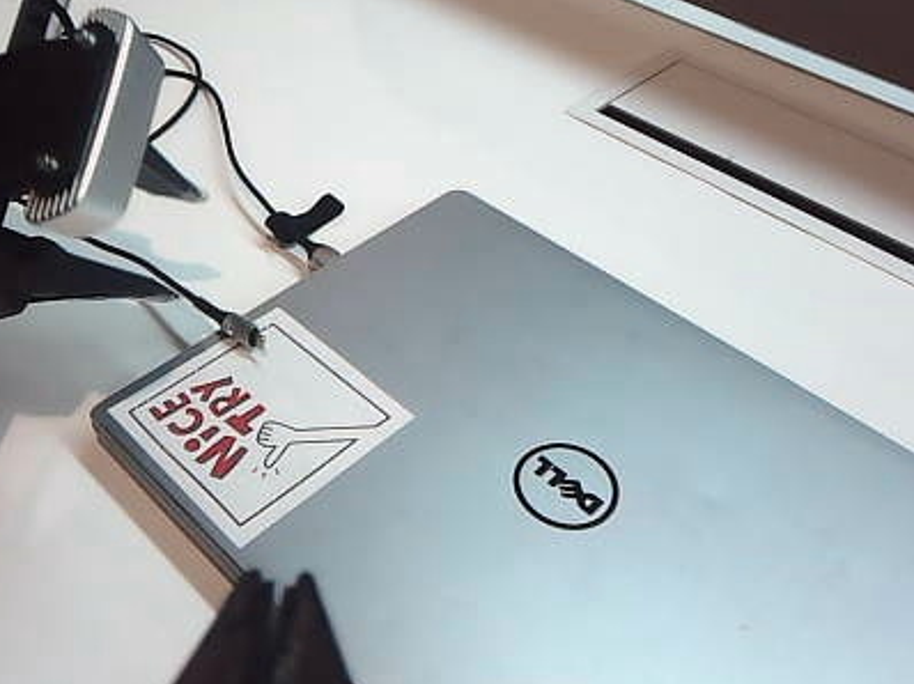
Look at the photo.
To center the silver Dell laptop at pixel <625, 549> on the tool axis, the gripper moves 9.5 cm right and 22.5 cm down.
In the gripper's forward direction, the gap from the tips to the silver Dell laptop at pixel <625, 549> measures 20.3 cm.
